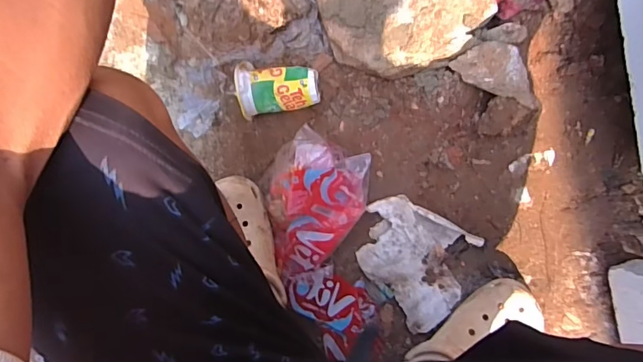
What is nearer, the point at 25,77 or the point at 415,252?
the point at 25,77

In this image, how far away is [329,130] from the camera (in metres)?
0.606

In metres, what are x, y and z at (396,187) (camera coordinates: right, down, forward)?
(0.100, 0.009, 0.613)

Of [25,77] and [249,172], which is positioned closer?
[25,77]

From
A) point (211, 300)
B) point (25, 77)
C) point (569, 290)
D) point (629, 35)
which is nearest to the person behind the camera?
point (25, 77)

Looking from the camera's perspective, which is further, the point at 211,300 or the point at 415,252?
the point at 415,252

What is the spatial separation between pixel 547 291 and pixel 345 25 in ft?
1.368

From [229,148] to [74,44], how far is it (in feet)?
1.332

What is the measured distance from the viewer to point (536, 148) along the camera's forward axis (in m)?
0.597

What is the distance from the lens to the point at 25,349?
0.568 ft

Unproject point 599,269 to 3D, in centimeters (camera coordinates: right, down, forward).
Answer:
(34.7, 11.0, 56.6)

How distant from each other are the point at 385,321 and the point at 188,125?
373 mm

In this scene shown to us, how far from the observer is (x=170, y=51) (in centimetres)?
62.0

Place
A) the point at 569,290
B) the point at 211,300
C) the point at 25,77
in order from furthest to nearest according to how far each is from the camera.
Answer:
the point at 569,290 > the point at 211,300 > the point at 25,77

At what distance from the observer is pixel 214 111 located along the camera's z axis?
614 millimetres

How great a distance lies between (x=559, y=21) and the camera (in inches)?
22.29

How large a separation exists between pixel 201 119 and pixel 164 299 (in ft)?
1.223

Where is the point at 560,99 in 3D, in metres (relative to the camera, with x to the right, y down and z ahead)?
(0.311, -0.106, 0.589)

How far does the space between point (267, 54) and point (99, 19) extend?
1.214ft

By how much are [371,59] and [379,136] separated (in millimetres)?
108

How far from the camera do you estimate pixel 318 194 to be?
548 millimetres

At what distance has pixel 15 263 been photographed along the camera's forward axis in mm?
179

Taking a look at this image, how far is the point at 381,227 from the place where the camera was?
0.604 m
